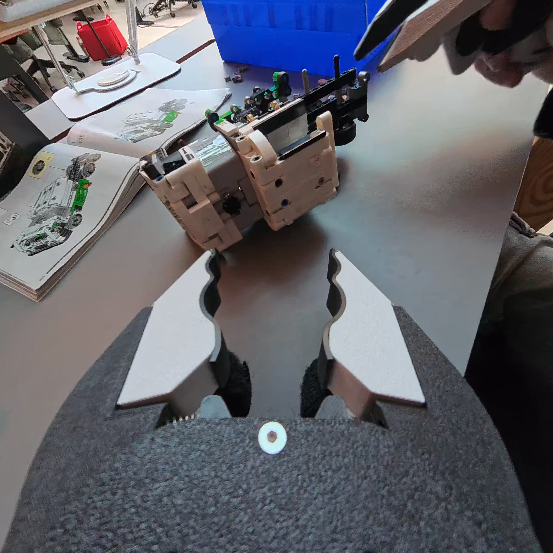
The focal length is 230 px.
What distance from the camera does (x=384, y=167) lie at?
24.3 cm

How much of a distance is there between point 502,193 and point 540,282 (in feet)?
0.61

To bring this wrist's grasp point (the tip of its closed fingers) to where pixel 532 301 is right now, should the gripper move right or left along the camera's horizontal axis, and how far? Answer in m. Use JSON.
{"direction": "right", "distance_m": 0.252}

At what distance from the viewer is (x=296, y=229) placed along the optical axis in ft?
0.71

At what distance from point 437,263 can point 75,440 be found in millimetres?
220

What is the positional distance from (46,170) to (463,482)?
17.74 inches

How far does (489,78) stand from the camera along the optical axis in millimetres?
207

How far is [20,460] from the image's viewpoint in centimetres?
15.2

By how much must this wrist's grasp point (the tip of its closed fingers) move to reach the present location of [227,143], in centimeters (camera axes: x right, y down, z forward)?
(-3.3, -7.6, 0.6)

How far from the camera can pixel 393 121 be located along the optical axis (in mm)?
279

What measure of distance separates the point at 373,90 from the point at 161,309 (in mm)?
397

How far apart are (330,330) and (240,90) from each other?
1.437ft

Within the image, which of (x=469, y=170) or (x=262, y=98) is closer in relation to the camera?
(x=262, y=98)

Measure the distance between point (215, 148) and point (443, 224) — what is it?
19.4cm

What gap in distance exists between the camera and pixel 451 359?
148 millimetres

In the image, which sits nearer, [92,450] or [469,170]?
[92,450]

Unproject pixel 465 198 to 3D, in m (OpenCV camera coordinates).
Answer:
(0.171, -0.071, 0.209)

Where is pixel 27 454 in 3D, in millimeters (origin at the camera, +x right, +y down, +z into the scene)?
(-164, 117, 153)

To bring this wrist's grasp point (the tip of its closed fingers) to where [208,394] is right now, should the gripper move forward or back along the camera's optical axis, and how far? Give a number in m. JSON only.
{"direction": "back", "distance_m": 0.082}

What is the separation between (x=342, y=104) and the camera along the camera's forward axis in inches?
8.41

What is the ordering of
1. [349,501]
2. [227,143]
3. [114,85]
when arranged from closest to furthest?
1. [349,501]
2. [227,143]
3. [114,85]

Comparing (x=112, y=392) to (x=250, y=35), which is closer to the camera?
(x=112, y=392)

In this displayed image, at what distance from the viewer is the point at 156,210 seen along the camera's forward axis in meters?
0.26

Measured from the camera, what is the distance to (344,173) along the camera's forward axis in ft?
0.81

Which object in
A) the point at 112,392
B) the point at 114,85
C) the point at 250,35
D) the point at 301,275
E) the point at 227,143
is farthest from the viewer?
the point at 114,85

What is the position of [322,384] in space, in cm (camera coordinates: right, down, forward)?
(1.6, 3.8, 8.1)

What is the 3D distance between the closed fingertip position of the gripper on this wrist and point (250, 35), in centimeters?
43.6
